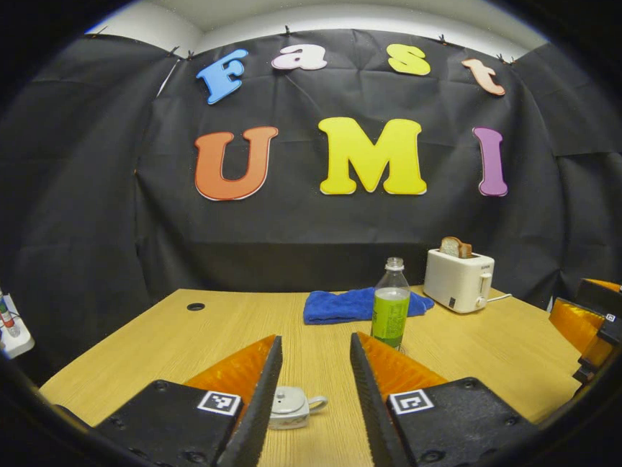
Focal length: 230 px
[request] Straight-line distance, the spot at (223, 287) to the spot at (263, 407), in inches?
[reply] I get 27.5 inches.
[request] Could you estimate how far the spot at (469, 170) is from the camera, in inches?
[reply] 25.0 inches.
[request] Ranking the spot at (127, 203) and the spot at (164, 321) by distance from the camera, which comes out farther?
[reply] That's the spot at (127, 203).
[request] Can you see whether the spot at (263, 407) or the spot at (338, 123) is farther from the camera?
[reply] The spot at (338, 123), I'd say.
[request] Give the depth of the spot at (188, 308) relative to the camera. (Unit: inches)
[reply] Close to 20.8 inches.
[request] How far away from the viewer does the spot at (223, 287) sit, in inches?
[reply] Roughly 27.7 inches from the viewpoint.
